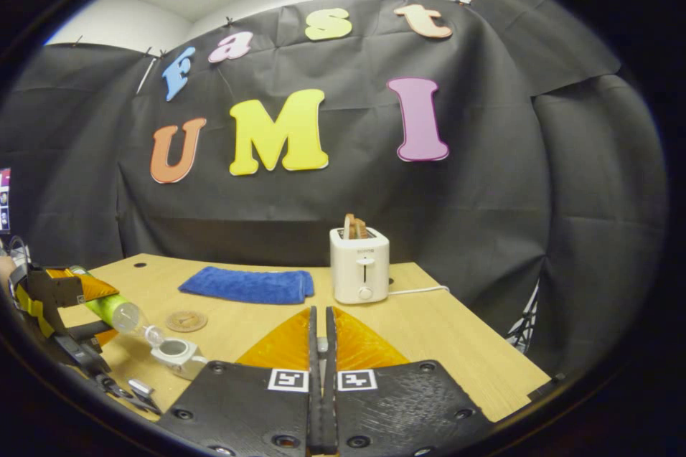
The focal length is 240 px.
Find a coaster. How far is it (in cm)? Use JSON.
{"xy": [186, 321], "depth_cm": 40.7}
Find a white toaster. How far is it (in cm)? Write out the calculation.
Position in the image: (358, 265)
Edges: (330, 264), (389, 261)
Span in pixels = √((389 - 330)² + (264 - 261)²) = 59 px
Actual span ≈ 12.6 cm
Distance = focal length · actual span / span in pixels = 240 · 12.6 / 59 = 51.3 cm
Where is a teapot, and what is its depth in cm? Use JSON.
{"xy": [176, 353], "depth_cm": 23.0}
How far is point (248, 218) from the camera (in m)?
0.790
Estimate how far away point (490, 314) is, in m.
0.593
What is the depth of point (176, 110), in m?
0.830
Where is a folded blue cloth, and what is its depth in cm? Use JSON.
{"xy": [246, 285], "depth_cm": 61.6}
